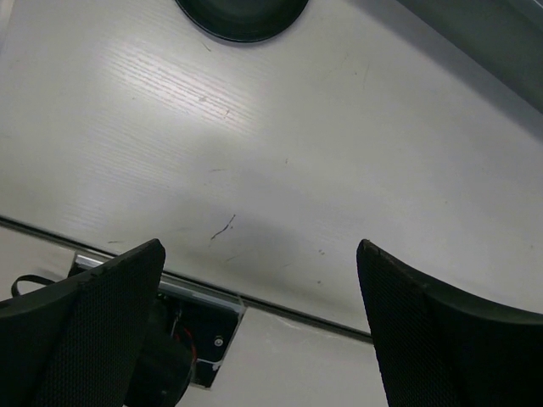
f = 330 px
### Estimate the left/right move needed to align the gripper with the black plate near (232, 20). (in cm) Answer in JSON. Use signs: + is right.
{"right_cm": -3.5}

